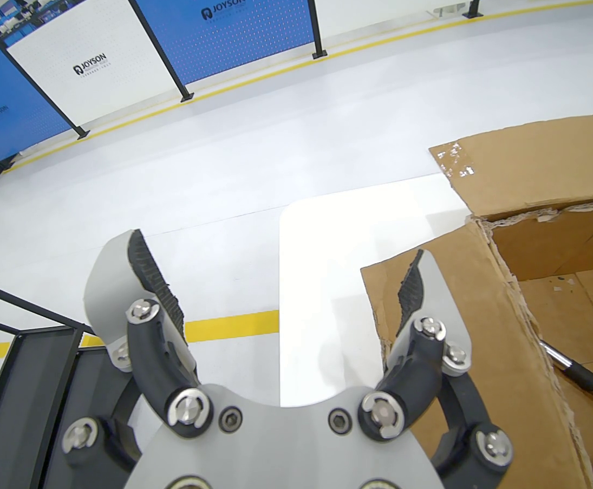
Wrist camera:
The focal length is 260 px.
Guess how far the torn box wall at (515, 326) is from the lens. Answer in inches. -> I'd estimate 7.5 inches.
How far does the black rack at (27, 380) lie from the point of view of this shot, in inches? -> 32.1 inches or so.
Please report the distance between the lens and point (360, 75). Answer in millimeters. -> Looks like 2098 millimeters.
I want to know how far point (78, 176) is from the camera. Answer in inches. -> Its depth is about 88.2 inches.
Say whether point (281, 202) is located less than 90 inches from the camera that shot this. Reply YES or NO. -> YES
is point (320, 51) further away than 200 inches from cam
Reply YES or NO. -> NO
